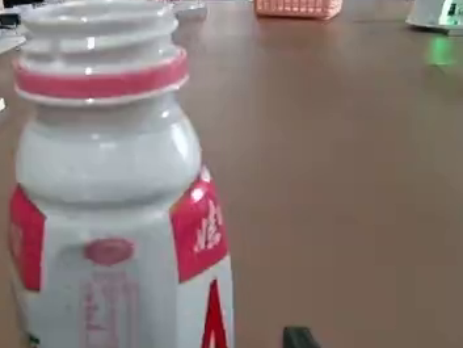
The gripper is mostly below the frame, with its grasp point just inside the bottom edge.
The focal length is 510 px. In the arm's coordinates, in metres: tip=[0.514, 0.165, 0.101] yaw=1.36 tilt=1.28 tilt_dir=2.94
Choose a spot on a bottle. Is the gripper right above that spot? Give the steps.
Bottle: pixel (121, 242)
Going straight down, the gripper lands at: (138, 333)
Offset right in the picture ~ 0.002 m
Offset up in the picture ~ -0.028 m, after correcting for the viewing angle (in raw pixels, the point is above the landing spot)
Picture right, in the arm's axes = (cos(yaw), sin(yaw)) = (cos(1.36), sin(1.36)) = (0.209, 0.978)
Picture up, in the arm's axes = (-sin(yaw), cos(yaw)) = (-0.978, 0.209)
Move = offset right * picture right + offset up * picture up = 0.002 * (0.209, 0.978) + (-0.028) * (-0.978, 0.209) = (0.028, -0.004) m
New position = tip + move = (0.514, 0.165) + (0.028, -0.004) = (0.542, 0.161) m
Length of the move = sqrt(0.028**2 + (-0.004)**2) = 0.028 m
Lined up (within 0.02 m)? 0.028 >= 0.02, so no
